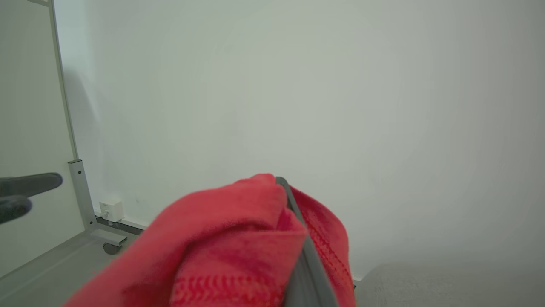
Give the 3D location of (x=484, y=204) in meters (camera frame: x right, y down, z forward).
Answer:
(0.562, 0.089, 0.522)

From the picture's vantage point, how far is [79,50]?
0.764 m

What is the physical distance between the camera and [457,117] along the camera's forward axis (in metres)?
0.487

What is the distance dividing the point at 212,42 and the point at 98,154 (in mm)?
714

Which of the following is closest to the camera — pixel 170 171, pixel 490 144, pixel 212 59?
pixel 490 144

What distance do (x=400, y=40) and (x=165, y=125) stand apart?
2.463ft

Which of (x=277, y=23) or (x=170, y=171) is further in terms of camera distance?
(x=170, y=171)

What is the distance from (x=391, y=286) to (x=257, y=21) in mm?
689

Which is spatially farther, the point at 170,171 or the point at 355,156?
the point at 170,171

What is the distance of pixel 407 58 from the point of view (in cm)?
48.4

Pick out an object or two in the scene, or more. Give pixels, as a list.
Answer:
- jersey (221,238)

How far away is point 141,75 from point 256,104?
1.444 ft

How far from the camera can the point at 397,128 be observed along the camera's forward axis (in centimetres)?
53.4

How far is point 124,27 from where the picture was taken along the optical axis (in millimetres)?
680

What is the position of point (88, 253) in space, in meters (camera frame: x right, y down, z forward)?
(-0.750, 0.337, 0.826)

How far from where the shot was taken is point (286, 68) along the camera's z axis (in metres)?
0.572

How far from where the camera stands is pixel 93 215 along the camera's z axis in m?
0.835

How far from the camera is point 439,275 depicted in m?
0.358
